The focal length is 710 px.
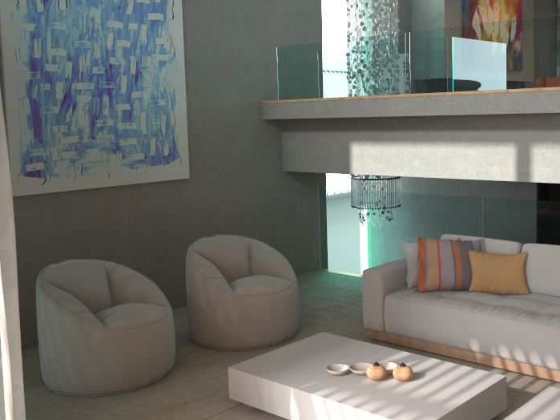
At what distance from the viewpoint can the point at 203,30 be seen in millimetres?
6884

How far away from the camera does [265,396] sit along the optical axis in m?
4.28

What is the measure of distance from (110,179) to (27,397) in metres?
2.06

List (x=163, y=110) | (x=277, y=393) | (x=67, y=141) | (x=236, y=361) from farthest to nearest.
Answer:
(x=163, y=110) > (x=67, y=141) > (x=236, y=361) > (x=277, y=393)

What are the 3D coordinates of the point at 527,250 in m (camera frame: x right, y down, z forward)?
(1.93, 0.32, 5.43)

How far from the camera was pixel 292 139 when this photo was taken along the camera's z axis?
7648 millimetres

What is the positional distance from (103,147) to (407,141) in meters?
2.74

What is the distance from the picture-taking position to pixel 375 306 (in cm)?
556

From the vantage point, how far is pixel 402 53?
6.42 metres

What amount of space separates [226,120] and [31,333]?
2710 millimetres

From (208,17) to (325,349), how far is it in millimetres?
3685

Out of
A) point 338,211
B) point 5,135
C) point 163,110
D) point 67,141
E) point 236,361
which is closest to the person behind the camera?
point 5,135

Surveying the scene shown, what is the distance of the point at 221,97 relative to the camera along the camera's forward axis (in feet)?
23.3

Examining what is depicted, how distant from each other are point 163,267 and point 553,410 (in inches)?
159

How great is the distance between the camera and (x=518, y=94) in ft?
17.9

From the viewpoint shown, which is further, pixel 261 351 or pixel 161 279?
pixel 161 279

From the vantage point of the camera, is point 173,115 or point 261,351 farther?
point 173,115

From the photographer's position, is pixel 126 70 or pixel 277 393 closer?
pixel 277 393

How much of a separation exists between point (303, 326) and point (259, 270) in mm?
620

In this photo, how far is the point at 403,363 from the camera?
4.12 m

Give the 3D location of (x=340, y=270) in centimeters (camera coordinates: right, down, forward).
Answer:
(69, 69, 805)

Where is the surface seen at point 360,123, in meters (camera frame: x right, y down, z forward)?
(0.80, -0.86, 6.97)

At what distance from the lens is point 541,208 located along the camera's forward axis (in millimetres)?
6265
